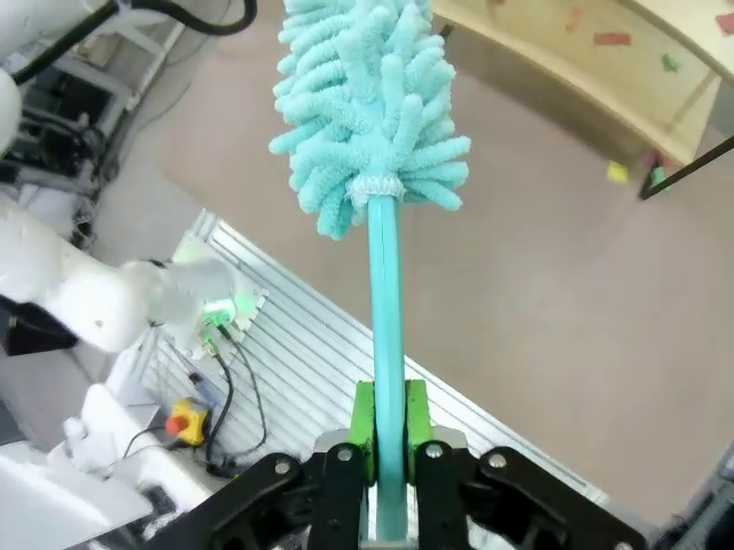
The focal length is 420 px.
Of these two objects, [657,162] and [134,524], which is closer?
[657,162]

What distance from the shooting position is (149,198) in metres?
1.789

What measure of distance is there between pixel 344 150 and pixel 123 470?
3.120ft

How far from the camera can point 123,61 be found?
1901 mm

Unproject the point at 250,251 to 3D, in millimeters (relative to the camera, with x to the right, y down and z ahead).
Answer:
(-234, -66, 818)

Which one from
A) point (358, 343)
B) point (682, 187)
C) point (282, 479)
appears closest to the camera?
point (282, 479)

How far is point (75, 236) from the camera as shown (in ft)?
6.171

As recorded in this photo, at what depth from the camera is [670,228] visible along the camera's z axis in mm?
498

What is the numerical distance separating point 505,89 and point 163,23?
2116 mm

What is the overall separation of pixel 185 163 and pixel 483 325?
0.597 metres

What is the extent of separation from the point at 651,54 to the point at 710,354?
1.485 ft

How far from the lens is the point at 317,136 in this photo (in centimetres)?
12.7

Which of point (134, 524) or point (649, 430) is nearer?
point (649, 430)

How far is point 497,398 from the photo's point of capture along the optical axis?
0.571m

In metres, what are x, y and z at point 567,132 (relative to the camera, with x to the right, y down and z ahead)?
(0.301, -0.226, 0.537)

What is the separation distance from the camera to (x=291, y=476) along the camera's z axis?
0.317 feet

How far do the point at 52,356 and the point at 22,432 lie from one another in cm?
92.7

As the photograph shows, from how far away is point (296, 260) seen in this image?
2.122ft

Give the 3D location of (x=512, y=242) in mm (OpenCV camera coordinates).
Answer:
(210, -60, 564)

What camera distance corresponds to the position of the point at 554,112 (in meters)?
0.541

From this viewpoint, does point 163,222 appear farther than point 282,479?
Yes

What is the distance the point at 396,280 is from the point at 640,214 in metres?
0.565

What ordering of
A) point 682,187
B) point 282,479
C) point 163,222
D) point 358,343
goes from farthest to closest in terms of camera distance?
point 163,222 > point 358,343 > point 682,187 > point 282,479
